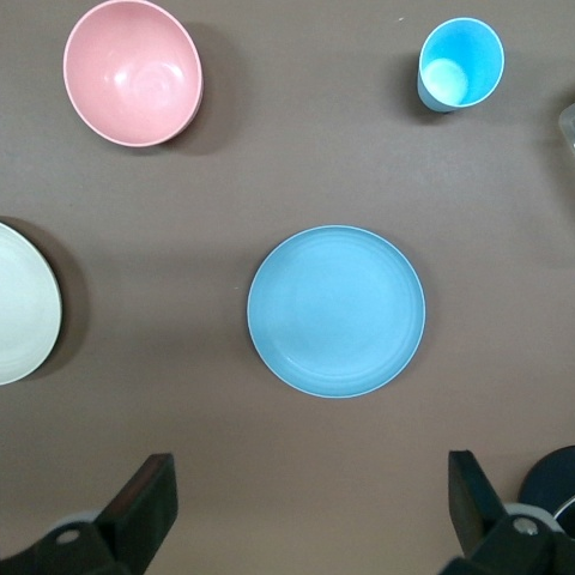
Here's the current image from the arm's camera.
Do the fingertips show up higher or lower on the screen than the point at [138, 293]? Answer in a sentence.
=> The fingertips are lower in the image.
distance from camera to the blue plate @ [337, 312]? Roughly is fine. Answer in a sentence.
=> That's 54 cm.
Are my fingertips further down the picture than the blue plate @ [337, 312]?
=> Yes.
